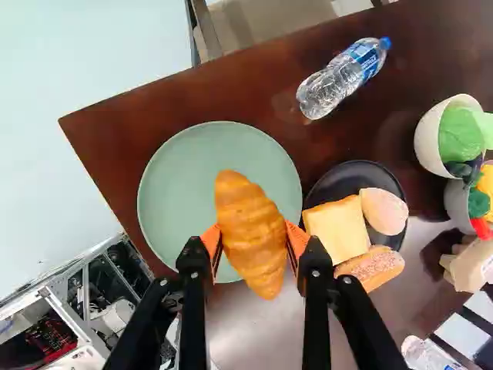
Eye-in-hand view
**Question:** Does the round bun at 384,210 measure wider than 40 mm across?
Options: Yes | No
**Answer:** Yes

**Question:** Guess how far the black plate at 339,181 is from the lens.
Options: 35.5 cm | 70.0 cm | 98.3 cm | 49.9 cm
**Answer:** 35.5 cm

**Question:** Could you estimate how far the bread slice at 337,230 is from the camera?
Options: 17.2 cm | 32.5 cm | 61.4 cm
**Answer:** 32.5 cm

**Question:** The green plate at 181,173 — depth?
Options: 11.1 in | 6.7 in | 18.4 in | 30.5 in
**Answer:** 11.1 in

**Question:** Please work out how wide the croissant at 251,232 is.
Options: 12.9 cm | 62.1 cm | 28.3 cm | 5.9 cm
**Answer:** 5.9 cm

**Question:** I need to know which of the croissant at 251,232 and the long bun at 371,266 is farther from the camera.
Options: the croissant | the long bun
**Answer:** the long bun

